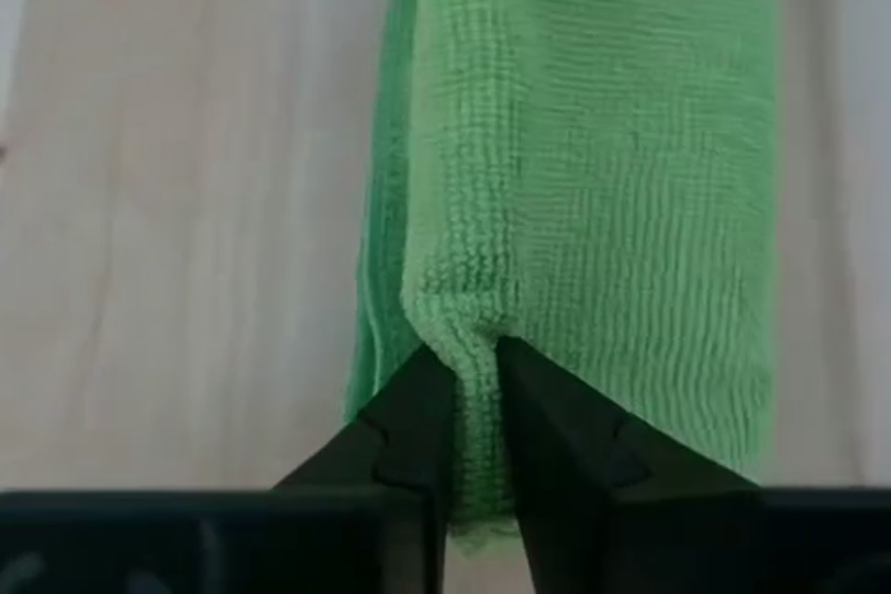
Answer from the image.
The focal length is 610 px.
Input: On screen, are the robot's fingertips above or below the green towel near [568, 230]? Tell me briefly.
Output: In the image, the robot's fingertips are below the green towel near [568, 230].
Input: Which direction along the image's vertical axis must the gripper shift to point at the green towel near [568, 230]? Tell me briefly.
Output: Up, in its own frame.
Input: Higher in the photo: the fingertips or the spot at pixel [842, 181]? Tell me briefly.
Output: The spot at pixel [842, 181] is higher in the photo.
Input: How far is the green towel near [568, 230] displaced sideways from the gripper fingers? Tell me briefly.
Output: For the green towel near [568, 230]: 2 centimetres to the right.
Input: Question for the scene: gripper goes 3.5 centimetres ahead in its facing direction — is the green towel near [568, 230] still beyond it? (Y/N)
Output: N
